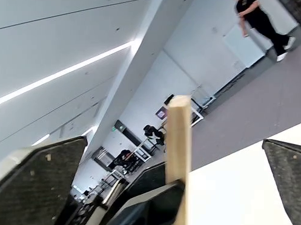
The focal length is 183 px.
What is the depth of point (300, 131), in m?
0.422
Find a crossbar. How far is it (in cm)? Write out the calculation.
Pixel: (178, 165)
Edge pixels: (165, 178), (187, 179)
Apparent size = sqrt((187 - 165)^2 + (179 - 178)^2) = 22 px
Real size ≈ 1.5 cm
Depth = focal length * real size / apparent size = 183 * 1.5 / 22 = 12.5 cm
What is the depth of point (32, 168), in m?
0.061
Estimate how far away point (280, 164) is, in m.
0.080
